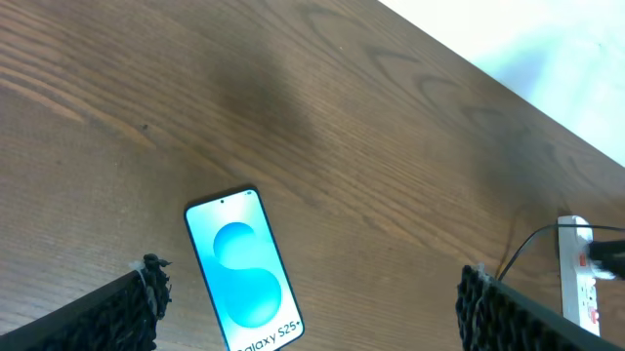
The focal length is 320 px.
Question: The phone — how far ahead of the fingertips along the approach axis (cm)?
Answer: about 16.8 cm

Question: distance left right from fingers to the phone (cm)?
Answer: left: 7.4 cm

